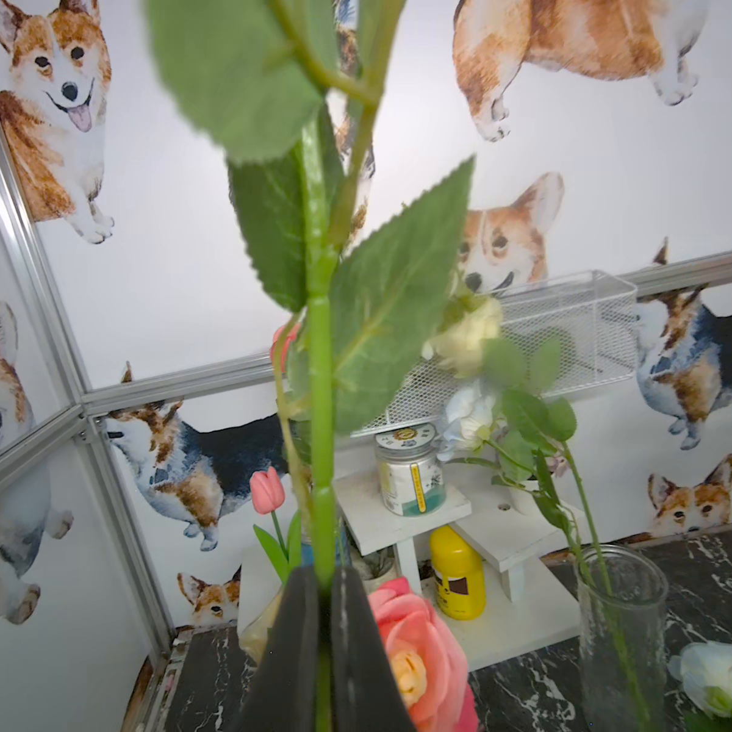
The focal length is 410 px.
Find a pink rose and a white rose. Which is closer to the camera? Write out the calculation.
Pink rose: pixel (427, 659), depth ≈ 18.9 cm
White rose: pixel (468, 420), depth ≈ 43.0 cm
Depths: 18.9 < 43.0
Closer to the camera: pink rose
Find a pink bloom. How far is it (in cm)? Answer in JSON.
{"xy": [265, 481], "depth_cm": 45.0}
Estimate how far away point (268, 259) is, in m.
0.080
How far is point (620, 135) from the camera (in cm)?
56.4
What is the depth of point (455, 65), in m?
0.545
